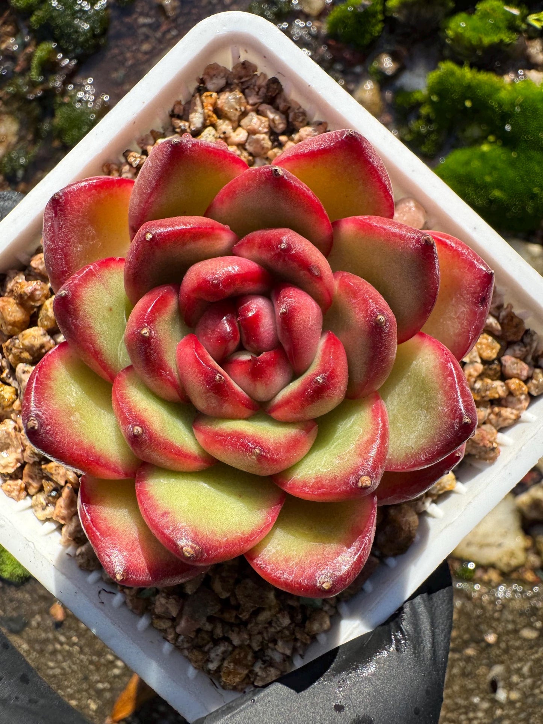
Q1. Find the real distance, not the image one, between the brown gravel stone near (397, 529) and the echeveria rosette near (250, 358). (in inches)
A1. 2.0 in

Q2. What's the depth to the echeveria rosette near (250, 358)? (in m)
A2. 0.137 m

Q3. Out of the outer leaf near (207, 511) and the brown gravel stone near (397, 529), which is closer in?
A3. the outer leaf

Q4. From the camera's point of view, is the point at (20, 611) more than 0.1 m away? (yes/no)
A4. yes

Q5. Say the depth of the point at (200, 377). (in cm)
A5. 13.2 cm

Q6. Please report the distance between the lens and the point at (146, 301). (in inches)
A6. 5.3 in

